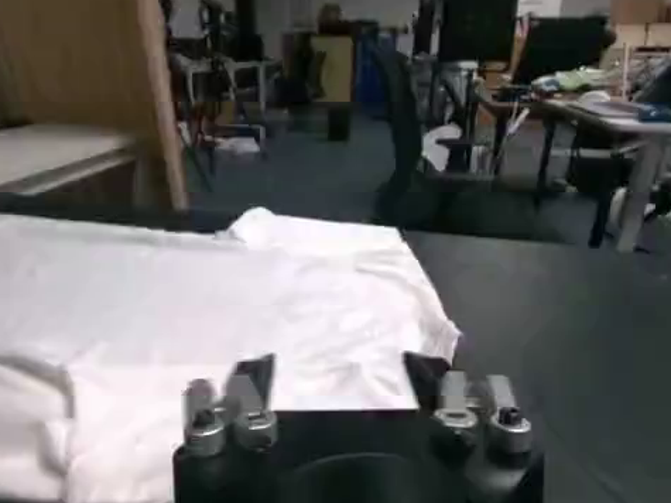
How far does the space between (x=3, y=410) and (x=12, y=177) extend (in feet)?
2.388

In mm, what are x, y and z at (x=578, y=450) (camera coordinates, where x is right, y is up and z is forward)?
(135, -110, 257)

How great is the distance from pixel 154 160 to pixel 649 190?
148.7cm

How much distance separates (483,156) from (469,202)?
0.528 meters

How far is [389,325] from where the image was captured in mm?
352

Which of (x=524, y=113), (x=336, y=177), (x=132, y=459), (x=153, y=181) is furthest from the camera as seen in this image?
(x=336, y=177)

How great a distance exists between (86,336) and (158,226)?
256 millimetres

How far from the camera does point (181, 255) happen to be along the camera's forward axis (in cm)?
46.1

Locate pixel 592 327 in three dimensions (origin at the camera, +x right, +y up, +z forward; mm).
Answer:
(204, -60, 369)

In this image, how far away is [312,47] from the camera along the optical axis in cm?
647.1

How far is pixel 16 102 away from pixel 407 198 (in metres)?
1.303

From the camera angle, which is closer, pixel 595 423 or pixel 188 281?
pixel 595 423

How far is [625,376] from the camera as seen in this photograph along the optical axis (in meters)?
0.316

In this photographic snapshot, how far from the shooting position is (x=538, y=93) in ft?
6.458

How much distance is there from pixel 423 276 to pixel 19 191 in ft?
2.609

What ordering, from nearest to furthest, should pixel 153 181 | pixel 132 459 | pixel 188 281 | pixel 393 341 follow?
pixel 132 459, pixel 393 341, pixel 188 281, pixel 153 181

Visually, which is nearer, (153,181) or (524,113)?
(153,181)

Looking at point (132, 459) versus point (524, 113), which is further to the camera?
point (524, 113)

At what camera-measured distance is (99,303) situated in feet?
1.242

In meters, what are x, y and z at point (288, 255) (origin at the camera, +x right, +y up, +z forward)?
(-0.048, -0.004, 0.467)

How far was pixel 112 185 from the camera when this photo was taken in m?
1.231

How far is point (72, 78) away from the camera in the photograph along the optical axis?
1.382 metres

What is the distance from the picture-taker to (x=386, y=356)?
31.8cm
